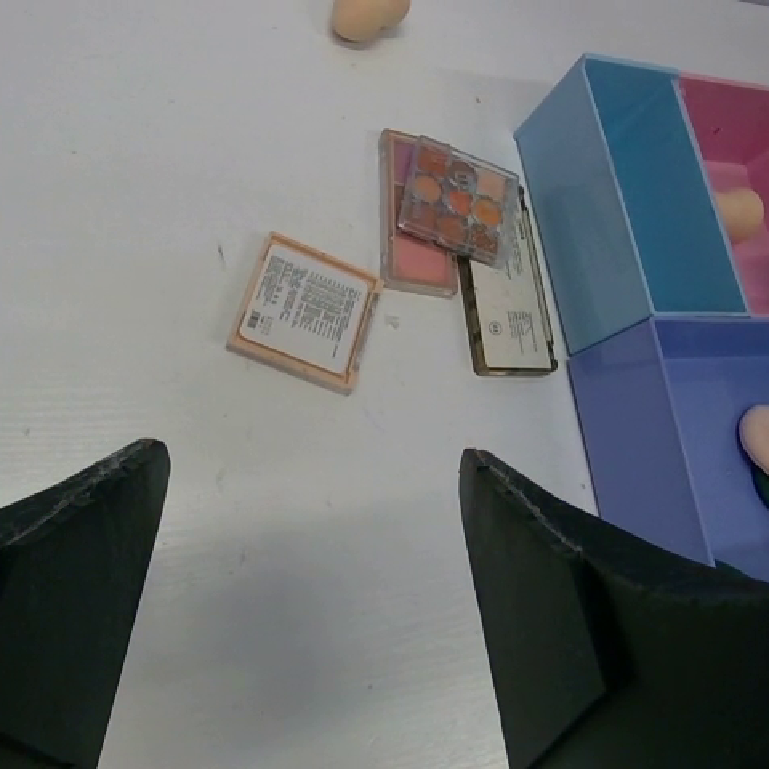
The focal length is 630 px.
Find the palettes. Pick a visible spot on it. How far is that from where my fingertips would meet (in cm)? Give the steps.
Where the fingertips would meet: at (309, 460), depth ≈ 14.9 cm
Palettes: at (303, 310), depth ≈ 33.4 cm
Forward = object depth − fingertip depth = 33.4 − 14.9 = 18.5 cm
Right of the fingertips ≈ -1.0 cm
Down from the fingertips ≈ -5.9 cm
Straight-line distance = √(forward² + right² + down²) = √(18.5² + (-1.0)² + (-5.9)²) = 19.4 cm
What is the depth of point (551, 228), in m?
0.403
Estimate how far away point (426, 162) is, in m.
0.380
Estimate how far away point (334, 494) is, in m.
0.322
